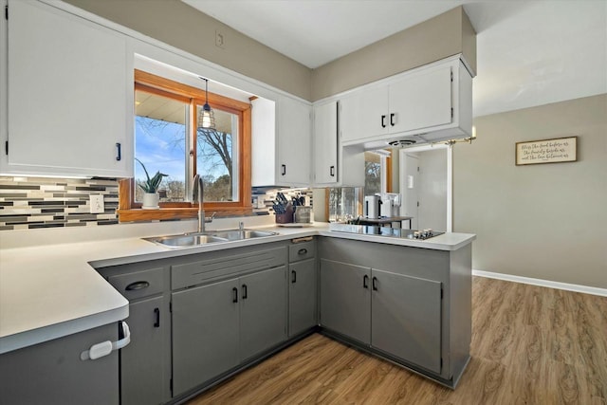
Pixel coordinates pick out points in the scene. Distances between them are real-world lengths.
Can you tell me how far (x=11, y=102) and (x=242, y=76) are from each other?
4.66 feet

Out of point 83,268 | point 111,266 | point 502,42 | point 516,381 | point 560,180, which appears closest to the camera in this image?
point 83,268

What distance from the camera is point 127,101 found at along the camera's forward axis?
1.69m

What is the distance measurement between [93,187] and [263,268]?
1197 mm

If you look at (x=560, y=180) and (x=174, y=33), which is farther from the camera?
(x=560, y=180)

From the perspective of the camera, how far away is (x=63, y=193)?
169cm

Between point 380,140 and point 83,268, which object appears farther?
point 380,140

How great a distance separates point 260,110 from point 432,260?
1.97 m

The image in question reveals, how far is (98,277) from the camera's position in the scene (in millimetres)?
1012

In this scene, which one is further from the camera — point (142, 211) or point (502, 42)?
point (502, 42)

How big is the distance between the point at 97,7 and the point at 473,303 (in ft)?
13.4

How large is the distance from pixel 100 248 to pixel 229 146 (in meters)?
1.49

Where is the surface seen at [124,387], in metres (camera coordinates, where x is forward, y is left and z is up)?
(1.36, 0.85, -0.88)

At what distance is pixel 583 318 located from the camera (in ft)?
9.12

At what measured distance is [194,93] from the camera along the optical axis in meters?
2.36

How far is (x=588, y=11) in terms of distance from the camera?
1.99 meters

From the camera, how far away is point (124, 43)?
1.68m

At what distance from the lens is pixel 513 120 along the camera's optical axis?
3.96 metres

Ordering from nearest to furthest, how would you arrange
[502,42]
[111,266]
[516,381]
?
[111,266] → [516,381] → [502,42]

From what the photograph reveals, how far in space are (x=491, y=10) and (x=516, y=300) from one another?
2.99 meters

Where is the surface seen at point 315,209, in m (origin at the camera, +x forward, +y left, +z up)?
(3.28, -0.14, -0.08)

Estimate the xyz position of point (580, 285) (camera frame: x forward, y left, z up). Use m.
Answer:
(3.54, -3.45, -1.04)

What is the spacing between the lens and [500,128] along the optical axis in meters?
4.06
